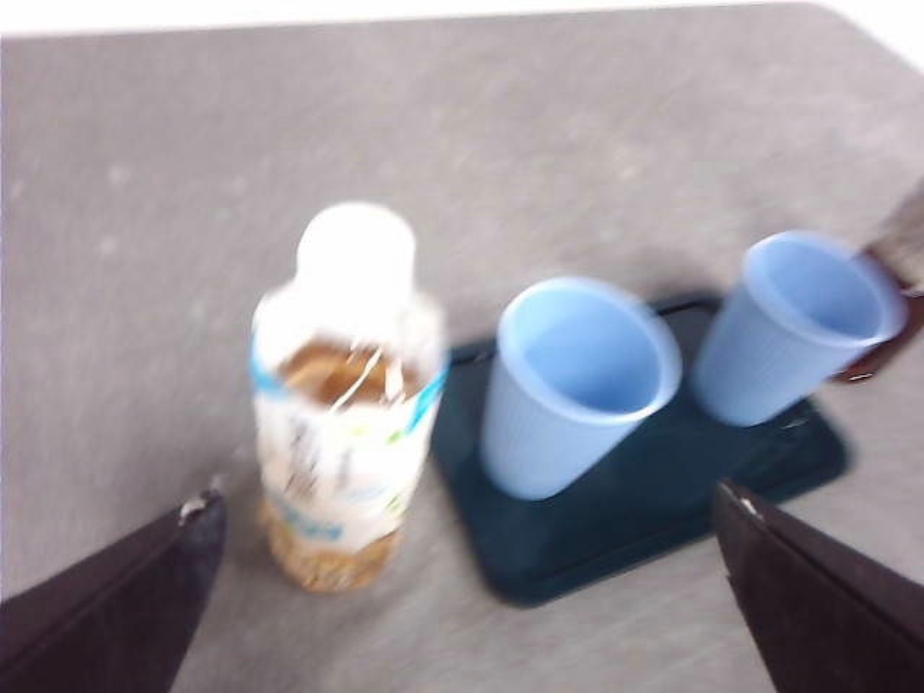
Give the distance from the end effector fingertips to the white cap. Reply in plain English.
Around 8cm to the white cap.
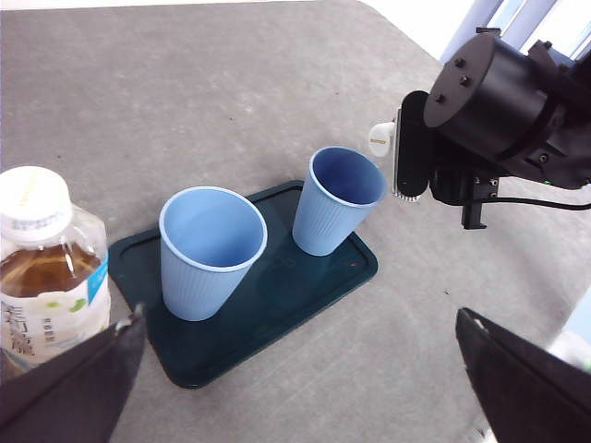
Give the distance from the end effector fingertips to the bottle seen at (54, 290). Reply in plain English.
Around 14cm to the bottle seen at (54, 290).
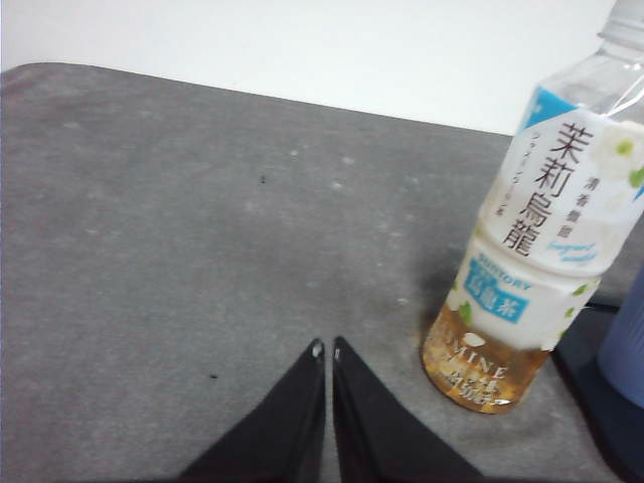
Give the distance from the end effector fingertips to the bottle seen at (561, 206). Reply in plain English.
Around 13cm to the bottle seen at (561, 206).
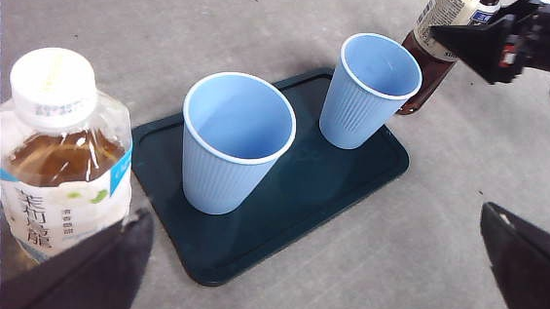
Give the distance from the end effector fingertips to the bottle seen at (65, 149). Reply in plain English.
Around 13cm to the bottle seen at (65, 149).
